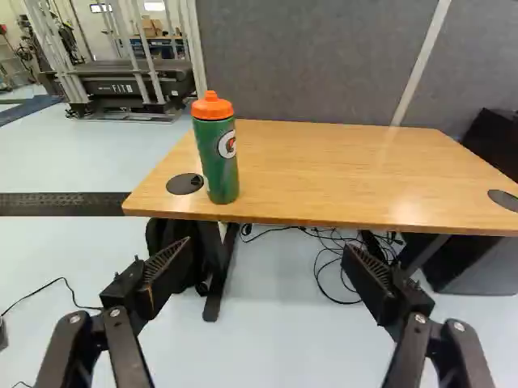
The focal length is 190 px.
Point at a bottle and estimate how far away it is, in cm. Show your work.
Pixel: (216, 149)
Endpoints: (209, 90), (223, 204)
Apparent span = √((223 - 209)² + (204 - 90)²) = 115 px
Physical span ≈ 20.6 cm
Depth = focal length · physical span / apparent span = 190 · 20.6 / 115 = 34.0 cm
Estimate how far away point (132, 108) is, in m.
2.858
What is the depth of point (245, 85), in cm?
75.9
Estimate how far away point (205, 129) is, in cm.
30.7
